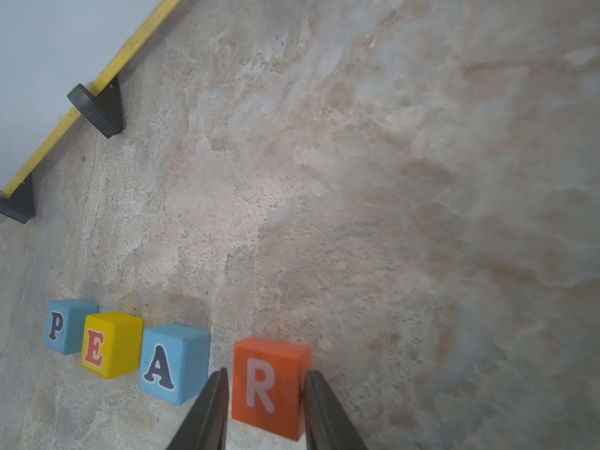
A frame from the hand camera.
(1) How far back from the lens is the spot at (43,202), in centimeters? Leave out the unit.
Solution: 21.1
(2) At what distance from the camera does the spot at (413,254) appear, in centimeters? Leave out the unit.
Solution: 10.2
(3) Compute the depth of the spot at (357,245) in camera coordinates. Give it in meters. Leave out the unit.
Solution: 0.109
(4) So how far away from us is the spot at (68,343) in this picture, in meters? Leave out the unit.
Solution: 0.147
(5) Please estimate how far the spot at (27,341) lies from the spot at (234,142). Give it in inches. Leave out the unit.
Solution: 10.5
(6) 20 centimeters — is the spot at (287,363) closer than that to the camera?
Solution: yes
